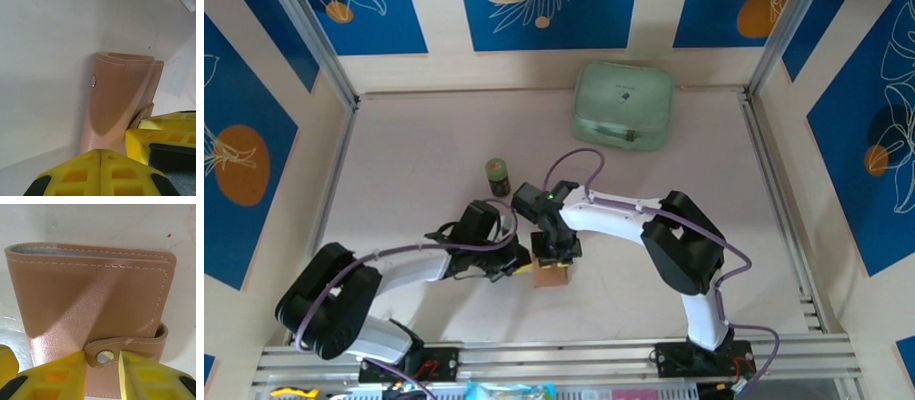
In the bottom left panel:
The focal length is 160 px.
the snap stud near (105, 357) camera range	8.8 cm
measured depth of the point at (149, 336)	8.2 cm
camera depth of the card holder near (90, 298)	7.2 cm
